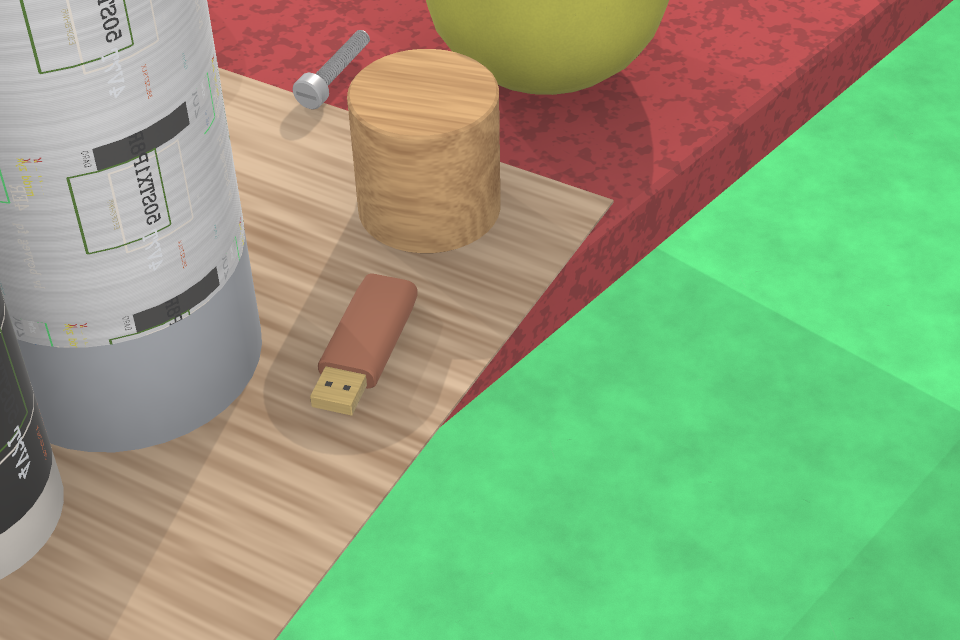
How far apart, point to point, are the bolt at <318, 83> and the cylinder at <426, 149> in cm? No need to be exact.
9 cm
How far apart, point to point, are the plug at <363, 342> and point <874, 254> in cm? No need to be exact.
128 cm
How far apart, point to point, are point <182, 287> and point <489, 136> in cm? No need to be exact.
11 cm
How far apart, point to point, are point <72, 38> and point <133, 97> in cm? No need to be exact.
2 cm
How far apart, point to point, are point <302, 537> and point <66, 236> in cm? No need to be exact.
10 cm
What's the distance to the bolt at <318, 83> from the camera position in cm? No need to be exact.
52 cm
